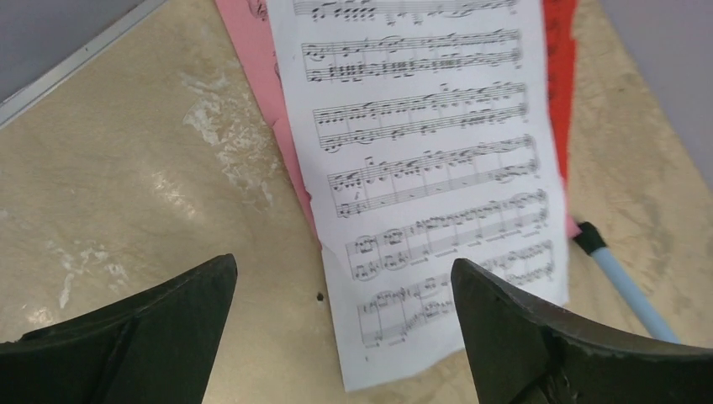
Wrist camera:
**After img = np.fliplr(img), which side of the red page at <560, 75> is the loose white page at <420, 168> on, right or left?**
Right.

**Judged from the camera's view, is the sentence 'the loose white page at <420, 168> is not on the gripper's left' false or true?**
True.

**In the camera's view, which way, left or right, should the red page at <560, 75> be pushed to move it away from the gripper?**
Right.

